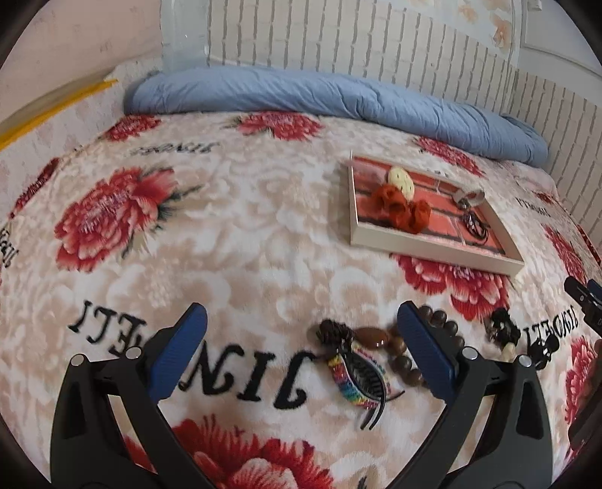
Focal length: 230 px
Check: the point at (164, 334) nearer than 4cm to camera? no
Determine whether the point at (430, 248) or the point at (294, 47) is closer to the camera. point at (430, 248)
What distance separates the point at (256, 108) from the camera, in centimetres? Leave out the unit. 69.6
Need the closer of the point at (182, 367) and the point at (199, 146) to the camera. point at (182, 367)
How far from the camera would you say the point at (179, 171) is, in centimetres? Leave out the unit. 38.4
